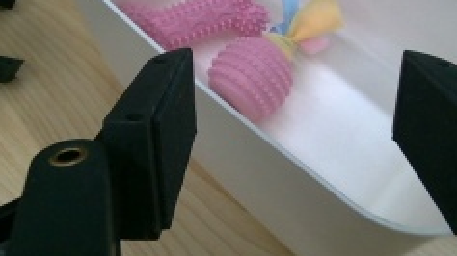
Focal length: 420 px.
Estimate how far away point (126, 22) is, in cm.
17.5
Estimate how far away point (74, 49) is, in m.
0.35
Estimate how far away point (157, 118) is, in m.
0.07
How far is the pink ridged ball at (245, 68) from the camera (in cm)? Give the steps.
True size ≈ 5.4 cm
Edges: (223, 50), (284, 100)
Size in pixels = √((284 − 223)² + (100 − 50)²) = 79 px
Depth = focal length × true size / size in pixels = 420 × 5.4 / 79 = 28.7 cm
